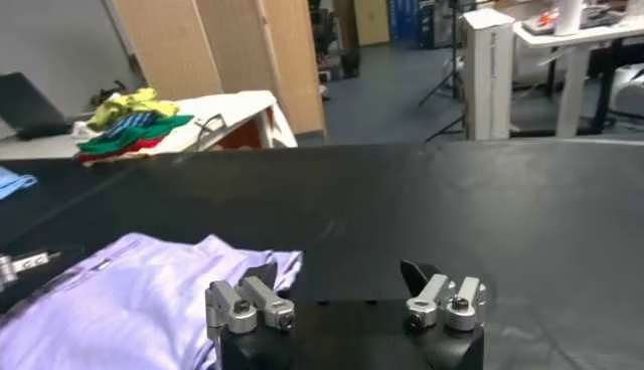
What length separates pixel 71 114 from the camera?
320.5cm

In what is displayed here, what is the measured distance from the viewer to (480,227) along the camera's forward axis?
0.369 m

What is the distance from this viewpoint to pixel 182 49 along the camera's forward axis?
225.0 cm

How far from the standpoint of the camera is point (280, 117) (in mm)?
1356

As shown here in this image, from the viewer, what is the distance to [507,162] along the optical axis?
1.548 feet

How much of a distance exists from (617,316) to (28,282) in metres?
0.641

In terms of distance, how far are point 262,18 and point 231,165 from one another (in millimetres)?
1717

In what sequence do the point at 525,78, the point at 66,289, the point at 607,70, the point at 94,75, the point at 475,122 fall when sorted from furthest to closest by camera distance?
the point at 94,75
the point at 525,78
the point at 607,70
the point at 475,122
the point at 66,289

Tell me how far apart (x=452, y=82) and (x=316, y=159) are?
3242mm

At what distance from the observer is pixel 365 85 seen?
14.215 feet

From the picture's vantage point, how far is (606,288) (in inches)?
10.83

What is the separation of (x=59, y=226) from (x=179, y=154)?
0.292 metres

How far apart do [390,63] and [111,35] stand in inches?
147.85

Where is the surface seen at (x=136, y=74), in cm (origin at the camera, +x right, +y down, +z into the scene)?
(-221.0, -136.5, 386.4)

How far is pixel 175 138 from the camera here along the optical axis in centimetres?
93.4

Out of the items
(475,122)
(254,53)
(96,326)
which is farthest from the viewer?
(254,53)

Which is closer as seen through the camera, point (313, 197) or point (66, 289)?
point (66, 289)

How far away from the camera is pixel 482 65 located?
1093 millimetres

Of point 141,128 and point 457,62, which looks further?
point 457,62

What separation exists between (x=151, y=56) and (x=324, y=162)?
7.095 ft

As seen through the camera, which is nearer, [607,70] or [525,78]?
[607,70]

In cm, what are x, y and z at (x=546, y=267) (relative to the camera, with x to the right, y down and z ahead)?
(20.7, 7.2, 30.5)

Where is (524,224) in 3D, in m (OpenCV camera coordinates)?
(0.219, 0.037, 0.358)
